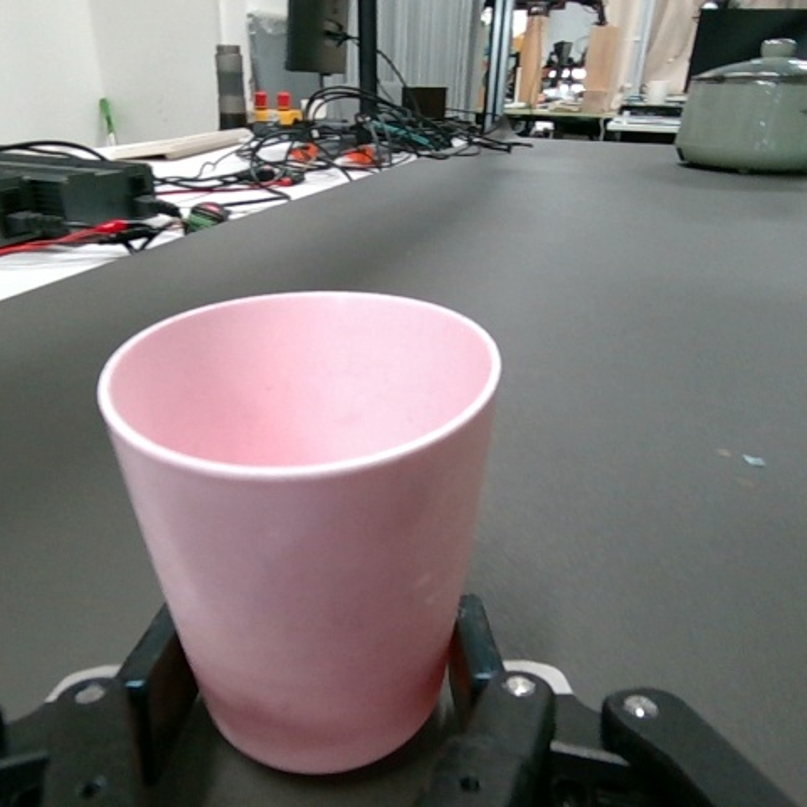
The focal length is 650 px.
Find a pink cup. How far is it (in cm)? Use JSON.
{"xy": [300, 436], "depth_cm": 15.6}
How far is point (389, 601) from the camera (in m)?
0.104
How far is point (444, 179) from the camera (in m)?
0.946
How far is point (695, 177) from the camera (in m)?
1.022
